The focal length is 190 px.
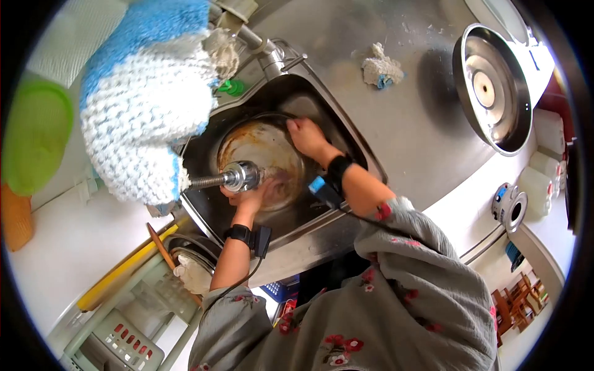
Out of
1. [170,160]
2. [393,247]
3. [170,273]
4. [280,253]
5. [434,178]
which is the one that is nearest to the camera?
[170,160]

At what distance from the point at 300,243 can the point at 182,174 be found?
0.35 meters

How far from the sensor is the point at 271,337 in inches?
7.68

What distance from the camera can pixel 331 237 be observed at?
16.87 inches

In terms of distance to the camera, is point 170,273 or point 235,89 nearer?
point 235,89

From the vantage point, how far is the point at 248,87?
0.35 metres

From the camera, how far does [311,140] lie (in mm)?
349

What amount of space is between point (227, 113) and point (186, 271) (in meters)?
0.49

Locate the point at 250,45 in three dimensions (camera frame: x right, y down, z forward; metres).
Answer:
(-0.064, -0.225, 0.234)

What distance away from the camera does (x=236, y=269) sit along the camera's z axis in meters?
0.33

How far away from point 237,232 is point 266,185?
13.0 cm

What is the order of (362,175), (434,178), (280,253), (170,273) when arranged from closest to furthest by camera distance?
(362,175)
(434,178)
(280,253)
(170,273)

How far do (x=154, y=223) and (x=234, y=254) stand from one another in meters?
0.32

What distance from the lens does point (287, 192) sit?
17.67 inches

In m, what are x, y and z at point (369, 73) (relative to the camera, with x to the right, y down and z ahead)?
(0.138, -0.198, 0.268)

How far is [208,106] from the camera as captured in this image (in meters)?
0.14

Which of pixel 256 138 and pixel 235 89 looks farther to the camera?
pixel 256 138

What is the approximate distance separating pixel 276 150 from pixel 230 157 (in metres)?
0.12

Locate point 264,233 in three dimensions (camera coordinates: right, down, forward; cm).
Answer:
(-5.5, 10.0, 39.7)

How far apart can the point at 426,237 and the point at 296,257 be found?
1.104 feet

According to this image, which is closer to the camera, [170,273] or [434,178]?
[434,178]

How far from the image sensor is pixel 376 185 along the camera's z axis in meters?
0.27

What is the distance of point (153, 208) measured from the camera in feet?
1.45
